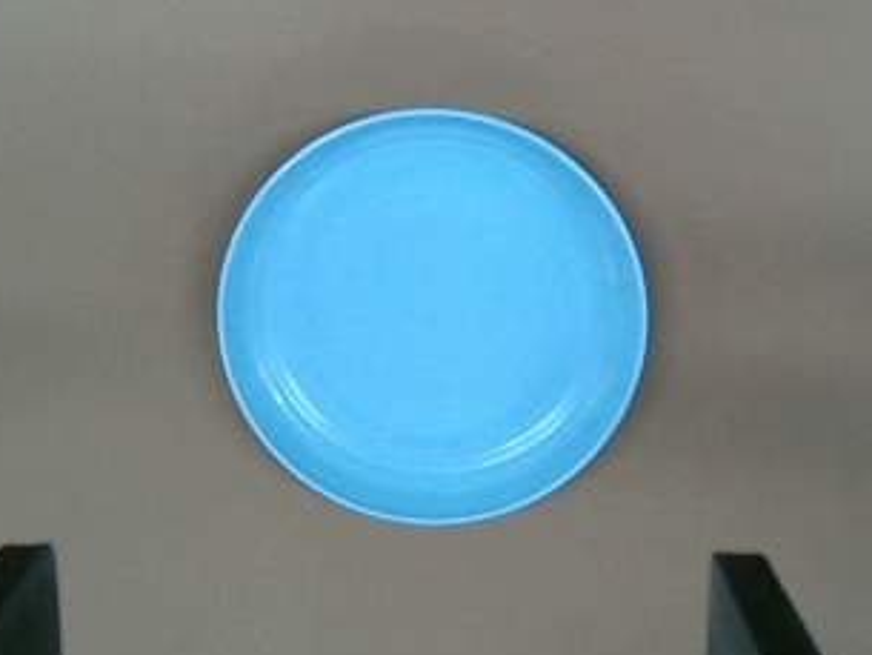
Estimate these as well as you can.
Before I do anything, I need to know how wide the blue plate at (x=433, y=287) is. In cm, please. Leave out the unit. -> 20.0
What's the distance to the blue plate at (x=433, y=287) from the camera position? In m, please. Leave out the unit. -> 0.525
